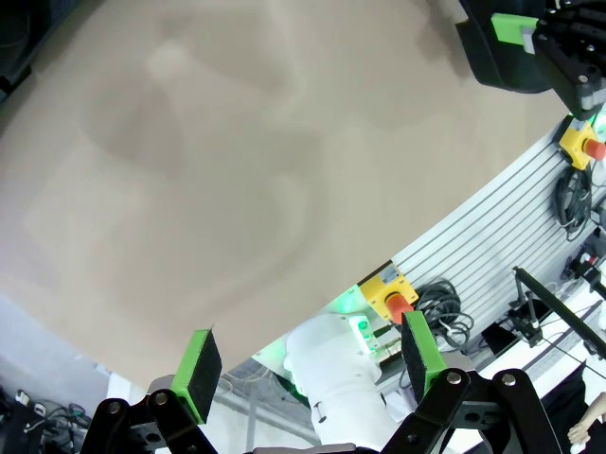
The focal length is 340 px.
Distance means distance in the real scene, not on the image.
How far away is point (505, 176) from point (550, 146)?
0.457 ft

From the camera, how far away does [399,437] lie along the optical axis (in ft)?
0.235

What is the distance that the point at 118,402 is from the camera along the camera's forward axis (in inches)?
3.48

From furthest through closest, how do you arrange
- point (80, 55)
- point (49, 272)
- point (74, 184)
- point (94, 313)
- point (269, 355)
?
1. point (269, 355)
2. point (94, 313)
3. point (49, 272)
4. point (74, 184)
5. point (80, 55)

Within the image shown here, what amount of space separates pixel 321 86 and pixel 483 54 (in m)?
0.143

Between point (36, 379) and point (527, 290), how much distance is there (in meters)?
2.424

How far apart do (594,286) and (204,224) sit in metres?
0.923

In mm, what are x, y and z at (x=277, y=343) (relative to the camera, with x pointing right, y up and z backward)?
(-51, -200, -599)

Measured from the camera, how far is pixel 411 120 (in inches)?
12.50

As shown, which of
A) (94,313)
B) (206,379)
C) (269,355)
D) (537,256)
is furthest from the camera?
(537,256)

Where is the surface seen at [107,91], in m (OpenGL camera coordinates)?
(-0.168, 0.120, -0.239)

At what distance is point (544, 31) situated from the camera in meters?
0.148

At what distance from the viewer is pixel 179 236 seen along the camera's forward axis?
1.062 feet

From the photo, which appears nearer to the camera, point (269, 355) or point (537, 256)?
point (269, 355)

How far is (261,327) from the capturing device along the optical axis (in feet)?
1.340

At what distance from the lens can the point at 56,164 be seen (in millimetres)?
255

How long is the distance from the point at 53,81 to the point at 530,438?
0.365m

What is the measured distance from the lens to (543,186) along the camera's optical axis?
58.9 centimetres

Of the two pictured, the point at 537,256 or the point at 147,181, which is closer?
the point at 147,181

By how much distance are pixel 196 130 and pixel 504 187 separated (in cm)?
54.2

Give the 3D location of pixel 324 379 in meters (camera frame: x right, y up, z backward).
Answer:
(0.028, -0.227, -0.500)

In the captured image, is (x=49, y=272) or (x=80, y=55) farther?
(x=49, y=272)

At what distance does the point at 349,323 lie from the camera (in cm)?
59.1
